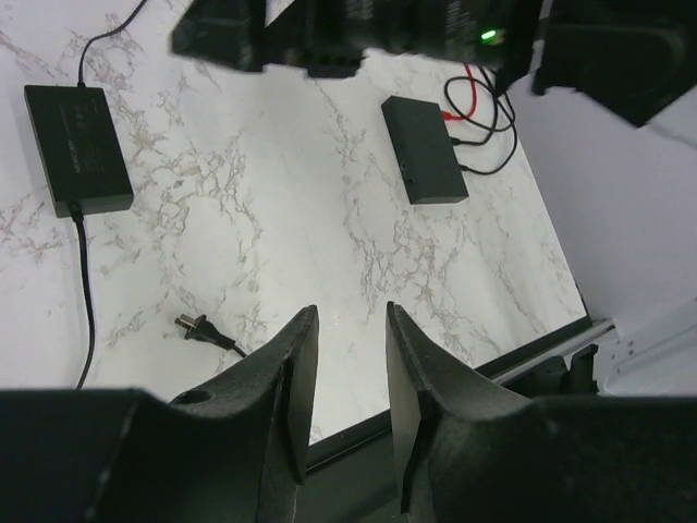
Query: closer one? the black box @ (431, 173) / the small black power adapter @ (71, 117)
Result: the small black power adapter
Query: what length is the black box @ (431, 173)
In inches, please.
Result: 6.3 inches
Query: how long is the small black power adapter @ (71, 117) actually, not in the image
In inches, please.
Result: 4.3 inches
